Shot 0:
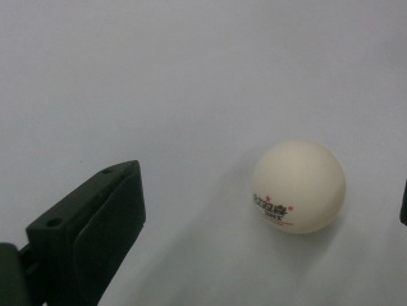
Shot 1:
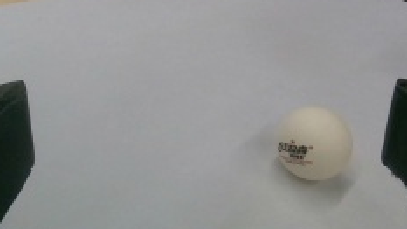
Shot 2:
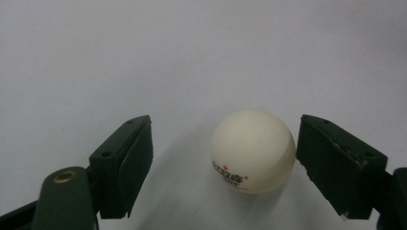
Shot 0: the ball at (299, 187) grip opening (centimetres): 3.7
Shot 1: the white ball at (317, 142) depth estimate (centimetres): 18.9
